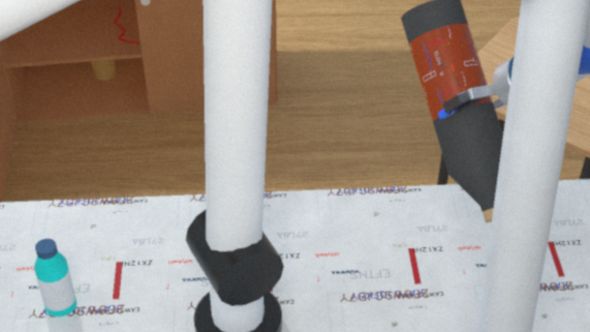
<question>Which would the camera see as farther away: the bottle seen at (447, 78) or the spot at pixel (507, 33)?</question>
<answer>the spot at pixel (507, 33)</answer>
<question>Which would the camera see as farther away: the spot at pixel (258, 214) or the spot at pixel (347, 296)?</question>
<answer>the spot at pixel (347, 296)</answer>
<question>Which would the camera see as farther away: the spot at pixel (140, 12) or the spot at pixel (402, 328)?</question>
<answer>the spot at pixel (140, 12)</answer>
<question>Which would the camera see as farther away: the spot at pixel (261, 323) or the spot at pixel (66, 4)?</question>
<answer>the spot at pixel (261, 323)</answer>
